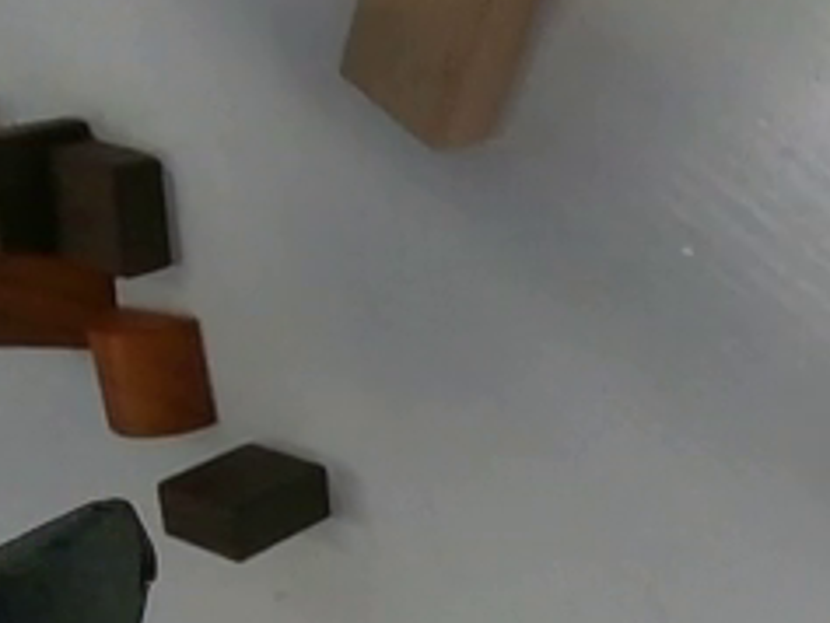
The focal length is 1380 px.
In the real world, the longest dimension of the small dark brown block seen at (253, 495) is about 4.0 cm.
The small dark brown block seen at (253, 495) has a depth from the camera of 32.7 cm.
